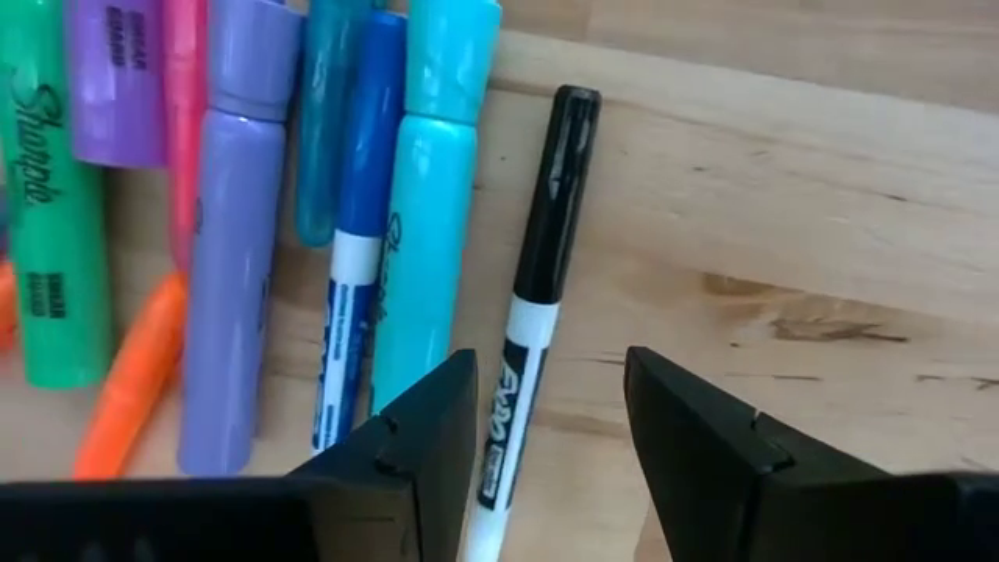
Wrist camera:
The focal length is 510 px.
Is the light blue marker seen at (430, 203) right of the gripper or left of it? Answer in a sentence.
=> I'm going with left.
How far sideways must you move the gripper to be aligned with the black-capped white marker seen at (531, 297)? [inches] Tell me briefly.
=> Just about 0.2 inches left.
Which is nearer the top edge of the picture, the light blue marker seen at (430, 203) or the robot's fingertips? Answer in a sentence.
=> The light blue marker seen at (430, 203) is nearer the top of the picture than the robot's fingertips.
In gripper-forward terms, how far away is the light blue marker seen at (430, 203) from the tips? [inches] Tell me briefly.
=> 0.4 inches or so.
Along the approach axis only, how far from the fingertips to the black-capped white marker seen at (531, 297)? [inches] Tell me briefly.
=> About 0.5 inches along the axis.
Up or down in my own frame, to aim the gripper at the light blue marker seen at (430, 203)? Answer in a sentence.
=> It's up.
